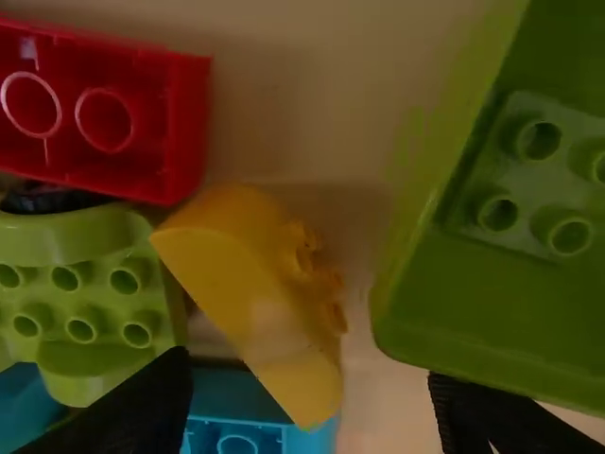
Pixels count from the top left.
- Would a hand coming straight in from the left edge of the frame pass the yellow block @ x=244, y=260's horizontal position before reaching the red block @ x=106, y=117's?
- no
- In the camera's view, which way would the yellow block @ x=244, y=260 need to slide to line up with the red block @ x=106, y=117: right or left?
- left
